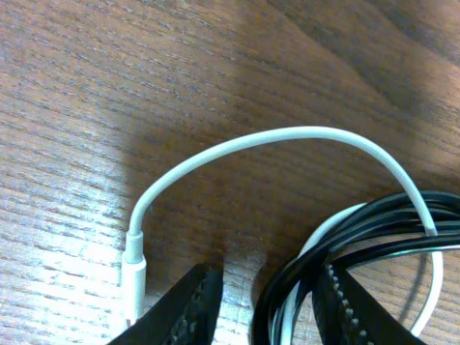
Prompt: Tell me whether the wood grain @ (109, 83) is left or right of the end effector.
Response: left

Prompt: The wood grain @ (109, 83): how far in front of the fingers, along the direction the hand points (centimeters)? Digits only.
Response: 1.6

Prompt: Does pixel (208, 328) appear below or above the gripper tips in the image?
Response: below

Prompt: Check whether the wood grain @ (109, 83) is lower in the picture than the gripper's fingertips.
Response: no

